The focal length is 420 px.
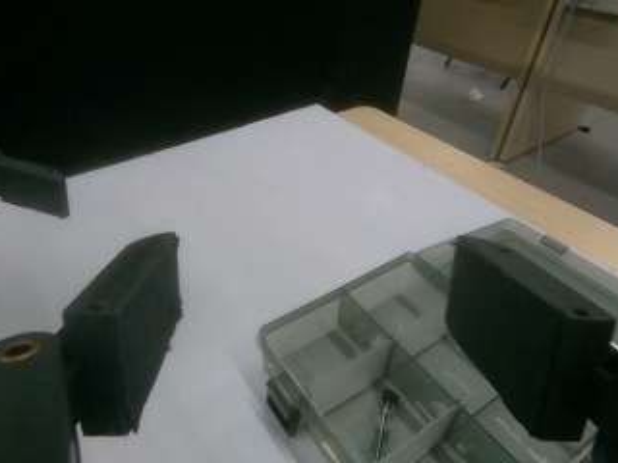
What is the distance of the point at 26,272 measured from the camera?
32.4cm

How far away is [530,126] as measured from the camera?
1.647 metres

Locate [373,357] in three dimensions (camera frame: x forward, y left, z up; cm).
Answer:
(24.5, -3.6, -7.3)

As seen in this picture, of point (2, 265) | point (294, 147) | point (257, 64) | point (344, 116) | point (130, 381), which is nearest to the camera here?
point (130, 381)

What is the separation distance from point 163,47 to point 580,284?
0.697 metres

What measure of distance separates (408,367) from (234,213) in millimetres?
220

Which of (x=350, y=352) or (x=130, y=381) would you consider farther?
(x=350, y=352)

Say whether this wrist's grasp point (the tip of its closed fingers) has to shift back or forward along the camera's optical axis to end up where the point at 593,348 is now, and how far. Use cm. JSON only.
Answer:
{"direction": "back", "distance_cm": 4.5}

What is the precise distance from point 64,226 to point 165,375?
0.639ft

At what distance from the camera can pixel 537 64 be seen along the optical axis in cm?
147.2

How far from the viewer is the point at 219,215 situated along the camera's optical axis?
39.4 cm

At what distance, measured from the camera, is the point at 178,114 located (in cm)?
80.5

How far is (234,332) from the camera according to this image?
0.293 m

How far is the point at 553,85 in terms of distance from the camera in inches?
58.56

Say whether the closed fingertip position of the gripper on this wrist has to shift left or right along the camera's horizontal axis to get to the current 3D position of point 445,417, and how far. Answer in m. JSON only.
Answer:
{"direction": "right", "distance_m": 0.068}

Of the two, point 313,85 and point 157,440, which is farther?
point 313,85

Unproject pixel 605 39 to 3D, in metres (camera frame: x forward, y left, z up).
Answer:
(1.318, -0.878, 0.573)

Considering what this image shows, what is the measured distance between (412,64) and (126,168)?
94.55 inches

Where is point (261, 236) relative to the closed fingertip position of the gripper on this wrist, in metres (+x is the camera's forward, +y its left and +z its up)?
(0.261, 0.043, 0.002)

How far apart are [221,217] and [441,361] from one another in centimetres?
22.4

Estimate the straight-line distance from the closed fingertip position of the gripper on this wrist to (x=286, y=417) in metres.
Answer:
0.147

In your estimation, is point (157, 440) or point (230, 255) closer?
point (157, 440)

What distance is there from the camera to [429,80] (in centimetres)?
234.2

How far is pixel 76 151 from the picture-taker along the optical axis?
0.702 m

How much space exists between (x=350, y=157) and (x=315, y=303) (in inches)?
10.02

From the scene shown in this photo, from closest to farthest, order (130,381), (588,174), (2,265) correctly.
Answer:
(130,381) < (2,265) < (588,174)

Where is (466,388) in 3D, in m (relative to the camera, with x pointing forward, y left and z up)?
(0.271, -0.098, -0.099)
